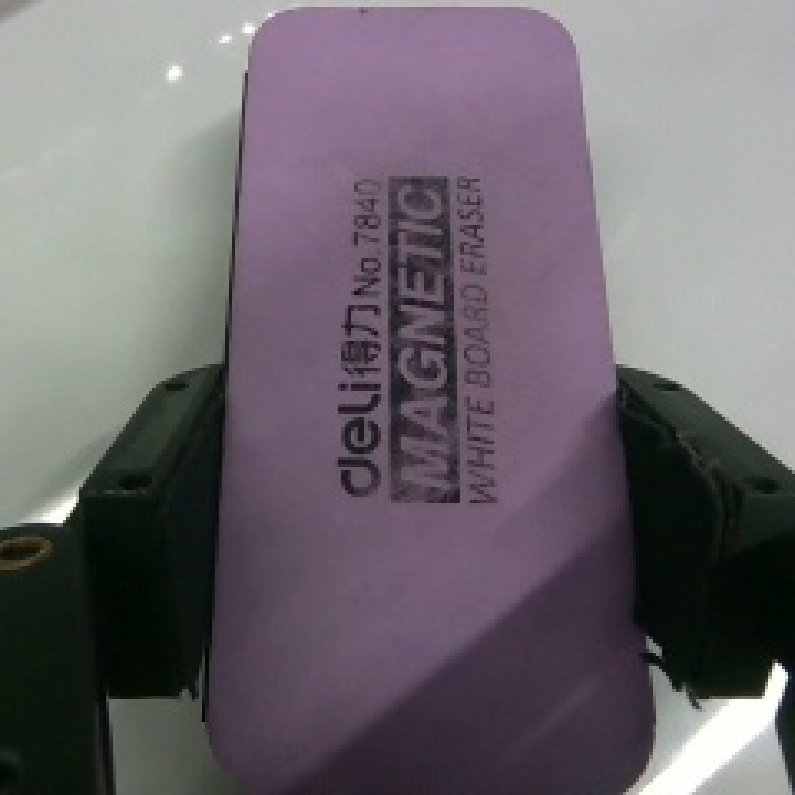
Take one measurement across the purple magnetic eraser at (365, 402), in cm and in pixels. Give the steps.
Real span ≈ 4.6 cm
Edge pixels: (230, 402), (614, 402)
Span in the image = 614 - 230 = 384 px
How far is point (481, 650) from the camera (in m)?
0.077
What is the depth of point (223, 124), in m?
0.142
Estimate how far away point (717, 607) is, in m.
0.068
